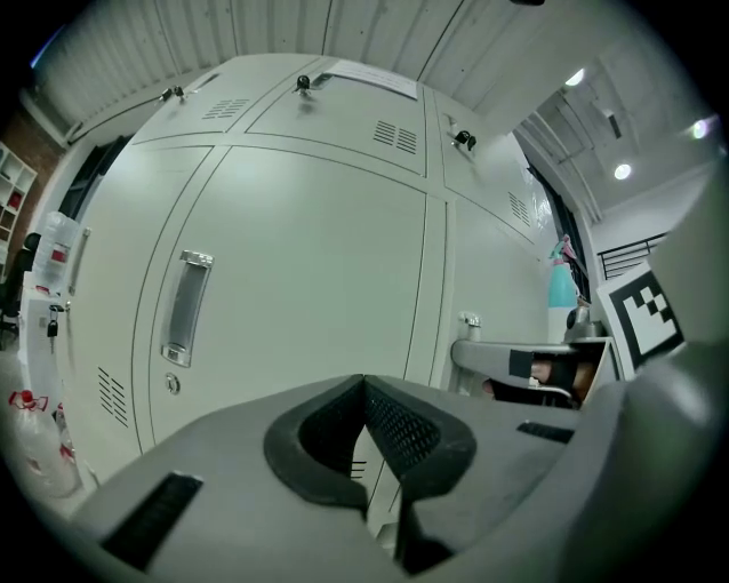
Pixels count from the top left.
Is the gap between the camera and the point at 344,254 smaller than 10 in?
yes
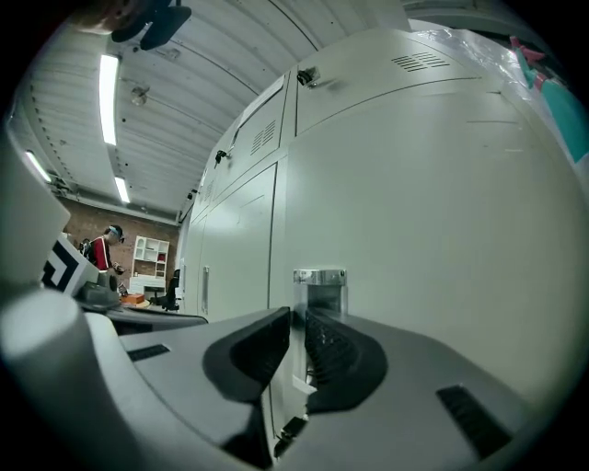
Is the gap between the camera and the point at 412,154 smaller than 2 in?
no
